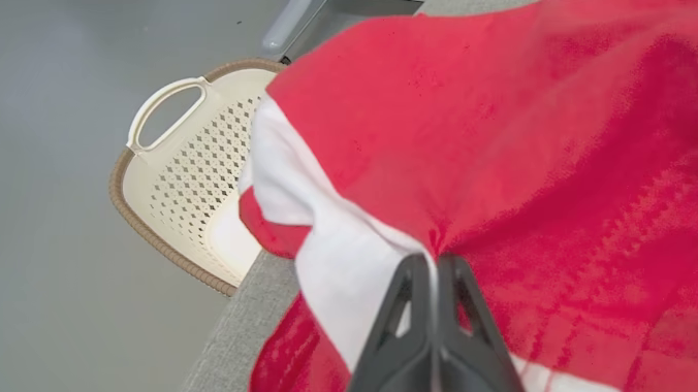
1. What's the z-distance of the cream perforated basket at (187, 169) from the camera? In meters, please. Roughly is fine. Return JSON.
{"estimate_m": 0.66}
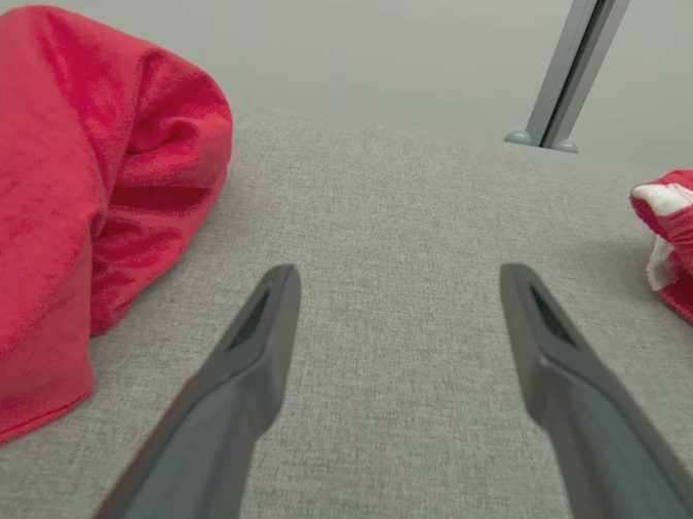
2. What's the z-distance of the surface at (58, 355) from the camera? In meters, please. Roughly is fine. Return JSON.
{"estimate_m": 0.15}
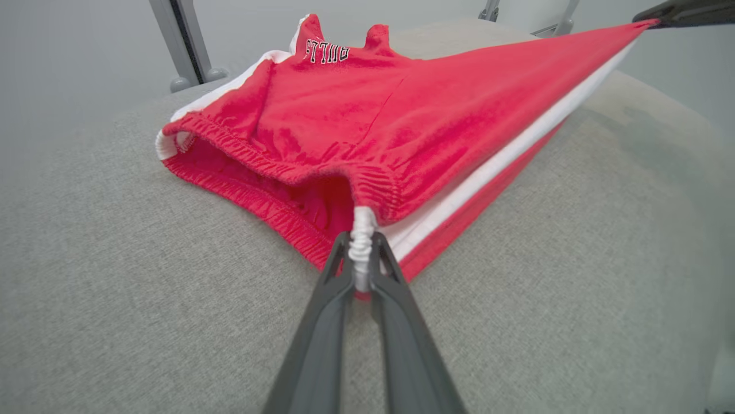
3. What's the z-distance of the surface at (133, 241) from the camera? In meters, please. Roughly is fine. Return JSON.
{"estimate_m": 0.16}
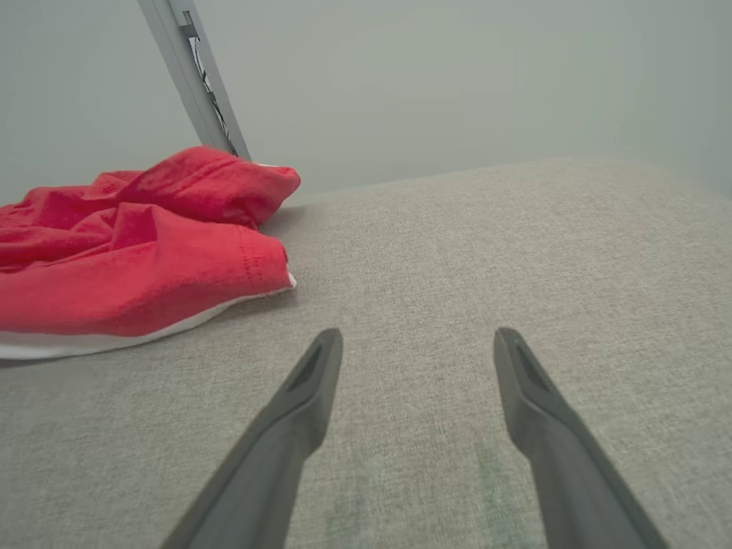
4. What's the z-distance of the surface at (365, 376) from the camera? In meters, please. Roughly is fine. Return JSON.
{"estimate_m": 0.16}
